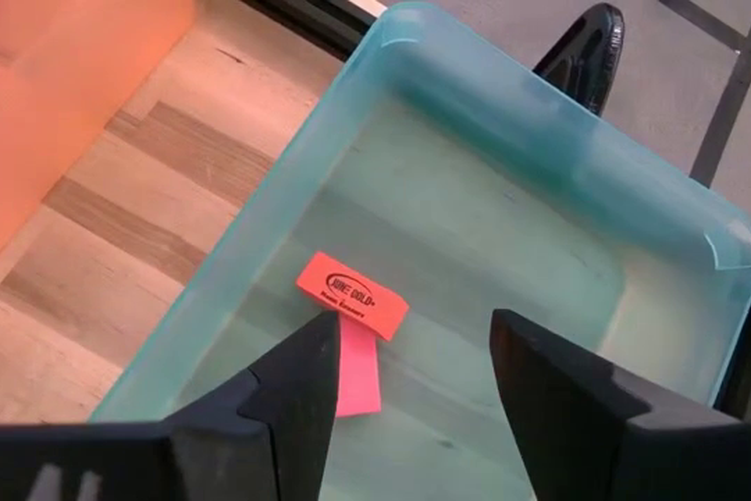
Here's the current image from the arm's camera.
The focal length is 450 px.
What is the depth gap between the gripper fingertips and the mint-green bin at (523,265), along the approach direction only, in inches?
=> About 4.9 inches, forward only.
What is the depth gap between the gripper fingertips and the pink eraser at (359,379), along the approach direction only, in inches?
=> About 3.0 inches, forward only.
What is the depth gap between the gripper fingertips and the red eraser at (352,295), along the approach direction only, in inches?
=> About 3.6 inches, forward only.
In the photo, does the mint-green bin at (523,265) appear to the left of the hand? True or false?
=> false
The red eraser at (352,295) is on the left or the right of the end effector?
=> left
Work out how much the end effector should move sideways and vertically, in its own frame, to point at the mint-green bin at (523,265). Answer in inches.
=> The gripper should go 2.6 inches right and 1.3 inches down.
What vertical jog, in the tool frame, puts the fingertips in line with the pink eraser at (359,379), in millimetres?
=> The up/down move of the end effector in its own frame that lines it up with the pink eraser at (359,379) is 70 millimetres down.
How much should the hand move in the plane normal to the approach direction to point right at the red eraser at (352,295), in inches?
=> The in-plane displacement from the gripper axis to the red eraser at (352,295) amounts to 0.9 inches left and 1.4 inches down.
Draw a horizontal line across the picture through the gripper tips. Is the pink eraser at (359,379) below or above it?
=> In the picture, the pink eraser at (359,379) is below the gripper tips.
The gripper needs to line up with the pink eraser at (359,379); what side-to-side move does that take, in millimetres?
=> Something like 19 millimetres left.
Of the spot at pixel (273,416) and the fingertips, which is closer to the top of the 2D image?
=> The fingertips are nearer the top of the 2D image than the spot at pixel (273,416).
